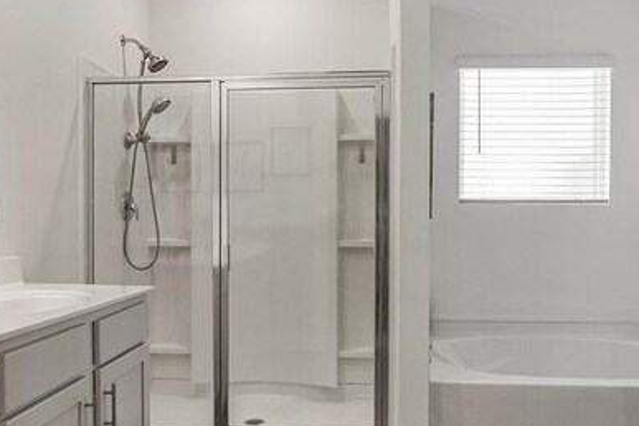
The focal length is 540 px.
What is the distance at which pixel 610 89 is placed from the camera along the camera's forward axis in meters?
3.18

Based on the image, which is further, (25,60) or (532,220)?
(532,220)

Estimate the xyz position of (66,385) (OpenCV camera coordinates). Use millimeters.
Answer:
(-713, 488, 1513)

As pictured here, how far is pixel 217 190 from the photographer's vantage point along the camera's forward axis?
2.72m

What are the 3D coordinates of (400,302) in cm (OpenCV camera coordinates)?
(34, 37, 222)

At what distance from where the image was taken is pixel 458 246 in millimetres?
3198

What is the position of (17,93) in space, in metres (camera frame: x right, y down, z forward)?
(-1.20, -0.47, 2.17)

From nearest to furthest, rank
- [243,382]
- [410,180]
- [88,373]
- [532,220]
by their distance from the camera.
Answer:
1. [88,373]
2. [410,180]
3. [243,382]
4. [532,220]

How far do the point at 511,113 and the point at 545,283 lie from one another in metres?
1.03

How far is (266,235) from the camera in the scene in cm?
275

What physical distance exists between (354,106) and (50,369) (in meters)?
1.80

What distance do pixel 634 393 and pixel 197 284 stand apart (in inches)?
81.3

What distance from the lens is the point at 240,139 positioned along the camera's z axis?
273 centimetres

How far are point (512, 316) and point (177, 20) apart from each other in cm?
275

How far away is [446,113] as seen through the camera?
323cm

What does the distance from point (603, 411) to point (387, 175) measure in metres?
1.40

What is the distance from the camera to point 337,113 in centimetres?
272

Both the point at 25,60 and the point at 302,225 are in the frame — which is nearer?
the point at 25,60

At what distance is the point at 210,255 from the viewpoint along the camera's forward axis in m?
2.73

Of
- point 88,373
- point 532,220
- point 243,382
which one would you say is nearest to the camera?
point 88,373

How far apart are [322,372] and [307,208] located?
86 cm

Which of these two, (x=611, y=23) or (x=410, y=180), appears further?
(x=611, y=23)

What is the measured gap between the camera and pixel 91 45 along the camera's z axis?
276 cm
